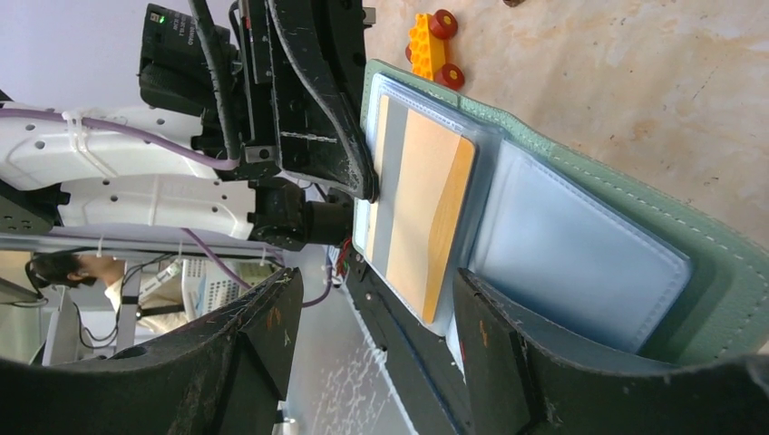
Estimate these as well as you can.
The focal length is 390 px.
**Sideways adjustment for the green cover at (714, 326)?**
Right: 7.6 cm

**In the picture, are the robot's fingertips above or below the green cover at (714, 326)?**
Above

